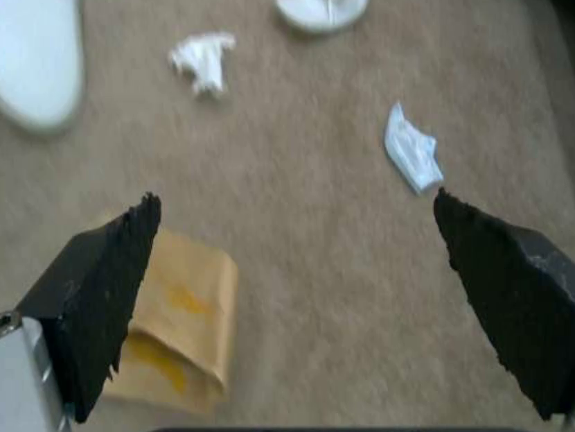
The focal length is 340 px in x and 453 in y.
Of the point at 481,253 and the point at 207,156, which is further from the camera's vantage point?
the point at 207,156

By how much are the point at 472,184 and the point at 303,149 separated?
1.073 feet

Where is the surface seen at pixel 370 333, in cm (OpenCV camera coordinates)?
(10.4, 11.0, 42.7)

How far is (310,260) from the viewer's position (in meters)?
0.43

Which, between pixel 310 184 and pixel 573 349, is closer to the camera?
pixel 573 349

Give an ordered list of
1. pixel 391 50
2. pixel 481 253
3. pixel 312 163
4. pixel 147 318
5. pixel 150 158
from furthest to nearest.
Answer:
pixel 391 50 → pixel 312 163 → pixel 150 158 → pixel 147 318 → pixel 481 253

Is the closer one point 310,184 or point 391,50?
point 310,184

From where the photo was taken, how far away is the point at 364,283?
1.484ft

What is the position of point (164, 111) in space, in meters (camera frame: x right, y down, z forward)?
(-0.165, -0.105, 0.442)

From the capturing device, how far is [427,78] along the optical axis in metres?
0.69

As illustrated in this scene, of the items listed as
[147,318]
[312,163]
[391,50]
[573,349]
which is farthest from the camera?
[391,50]

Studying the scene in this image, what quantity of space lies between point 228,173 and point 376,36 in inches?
16.88

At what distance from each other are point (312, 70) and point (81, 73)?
353 mm

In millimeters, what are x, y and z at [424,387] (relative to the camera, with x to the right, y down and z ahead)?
(168, 159, 424)

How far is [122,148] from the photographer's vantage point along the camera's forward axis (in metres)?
0.40

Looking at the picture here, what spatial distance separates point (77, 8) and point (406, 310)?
54.5 centimetres

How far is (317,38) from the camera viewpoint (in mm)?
618

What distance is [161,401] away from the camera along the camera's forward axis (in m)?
0.31

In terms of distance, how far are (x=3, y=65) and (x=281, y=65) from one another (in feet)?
1.22

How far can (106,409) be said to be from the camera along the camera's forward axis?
0.984 ft

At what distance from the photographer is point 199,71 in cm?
46.0

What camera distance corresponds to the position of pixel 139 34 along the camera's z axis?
0.48m

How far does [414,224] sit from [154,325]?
0.40 metres
